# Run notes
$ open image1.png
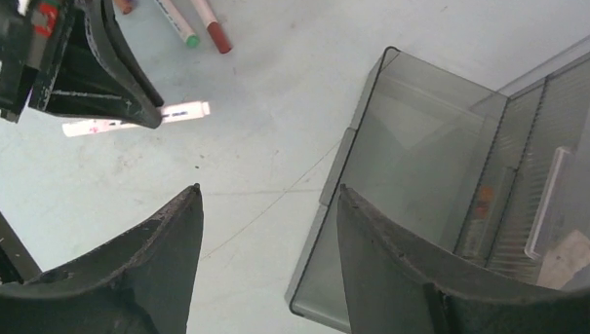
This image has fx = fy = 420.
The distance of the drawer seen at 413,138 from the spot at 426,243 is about 332 mm.
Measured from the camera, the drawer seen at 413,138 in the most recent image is 416 mm away.
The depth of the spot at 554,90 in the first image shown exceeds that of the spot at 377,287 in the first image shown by 209 mm.
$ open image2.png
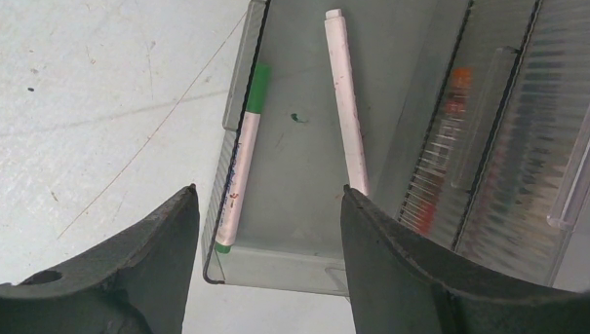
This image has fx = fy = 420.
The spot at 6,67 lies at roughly 229 mm from the camera.
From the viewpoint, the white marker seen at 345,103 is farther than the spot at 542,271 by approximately 116 mm.
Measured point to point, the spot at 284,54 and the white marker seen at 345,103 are 50 mm apart.
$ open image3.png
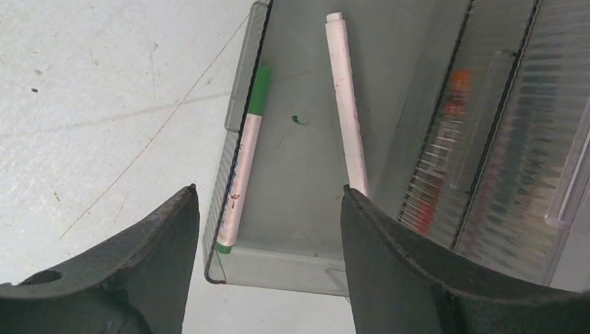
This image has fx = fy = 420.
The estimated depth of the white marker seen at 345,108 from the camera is 276 mm.
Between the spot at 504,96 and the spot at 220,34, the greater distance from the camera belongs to the spot at 220,34.
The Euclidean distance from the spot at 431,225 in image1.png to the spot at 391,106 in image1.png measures 120 mm.
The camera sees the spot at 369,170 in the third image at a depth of 306 mm.
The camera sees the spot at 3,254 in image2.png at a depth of 250 mm.
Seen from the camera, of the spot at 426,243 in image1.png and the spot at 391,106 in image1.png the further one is the spot at 391,106 in image1.png.
